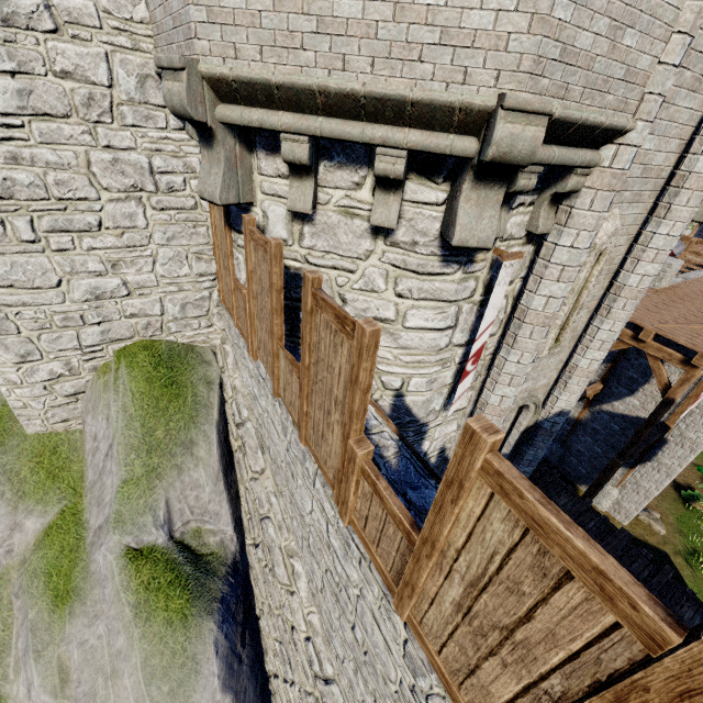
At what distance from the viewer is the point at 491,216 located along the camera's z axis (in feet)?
12.6

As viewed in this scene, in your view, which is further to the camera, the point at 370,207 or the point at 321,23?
the point at 370,207

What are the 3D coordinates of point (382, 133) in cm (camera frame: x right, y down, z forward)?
(31, -219, 353)

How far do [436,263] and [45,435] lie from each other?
8.20m

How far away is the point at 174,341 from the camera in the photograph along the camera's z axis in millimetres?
7367

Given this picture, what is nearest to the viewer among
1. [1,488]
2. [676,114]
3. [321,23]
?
[321,23]

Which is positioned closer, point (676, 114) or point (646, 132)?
point (646, 132)

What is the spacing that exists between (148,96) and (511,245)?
5.68 meters

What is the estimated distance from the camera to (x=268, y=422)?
5922 millimetres

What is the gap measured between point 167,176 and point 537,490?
22.0ft

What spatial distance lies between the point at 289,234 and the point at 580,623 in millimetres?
4623

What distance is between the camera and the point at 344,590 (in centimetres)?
429

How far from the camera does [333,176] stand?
4.22m

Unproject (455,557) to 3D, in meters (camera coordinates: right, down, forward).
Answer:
(0.65, 1.30, 2.21)

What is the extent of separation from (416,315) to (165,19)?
15.3 feet

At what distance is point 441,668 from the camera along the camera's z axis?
2588 mm

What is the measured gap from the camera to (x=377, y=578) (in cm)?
334

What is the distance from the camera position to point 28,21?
4.27m

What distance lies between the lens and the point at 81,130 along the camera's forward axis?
500 centimetres

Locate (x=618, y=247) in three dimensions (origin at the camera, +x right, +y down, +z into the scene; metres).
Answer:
(4.90, -1.90, 6.45)

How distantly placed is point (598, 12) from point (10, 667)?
41.2ft

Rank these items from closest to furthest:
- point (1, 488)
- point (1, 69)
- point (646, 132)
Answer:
point (646, 132) → point (1, 69) → point (1, 488)

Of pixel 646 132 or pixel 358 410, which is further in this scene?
pixel 646 132
